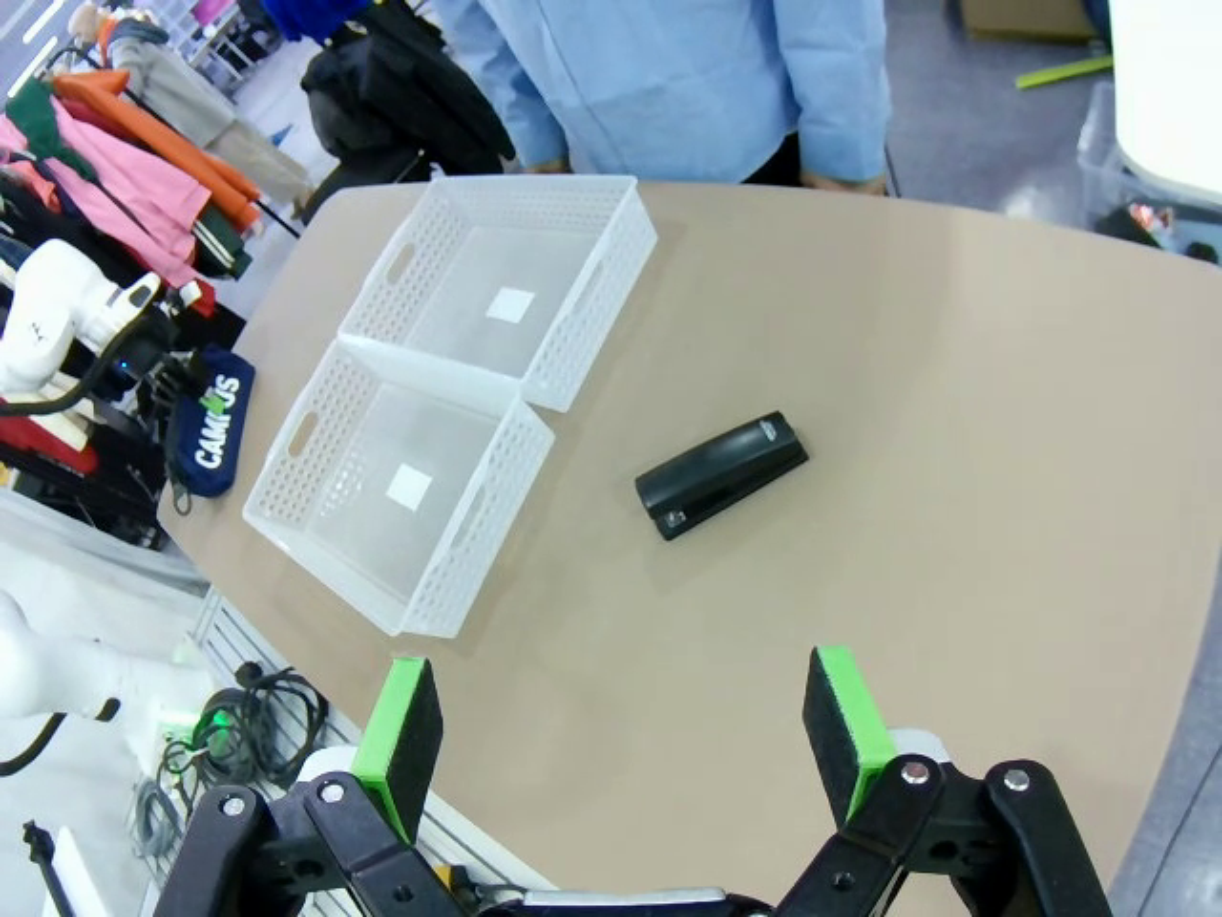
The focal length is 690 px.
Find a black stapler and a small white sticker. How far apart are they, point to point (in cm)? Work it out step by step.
Black stapler: at (707, 478), depth ≈ 45.7 cm
Small white sticker: at (510, 304), depth ≈ 68.1 cm
Difference across the image ≈ 23.9 cm
Depth difference = 68.1 − 45.7 = 22.4 cm
Distance = √(difference across the image² + depth difference²) = √(23.9² + 22.4²) = 32.8 cm
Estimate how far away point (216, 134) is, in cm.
255.2
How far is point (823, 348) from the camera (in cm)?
49.9
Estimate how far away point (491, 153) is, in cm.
222.8
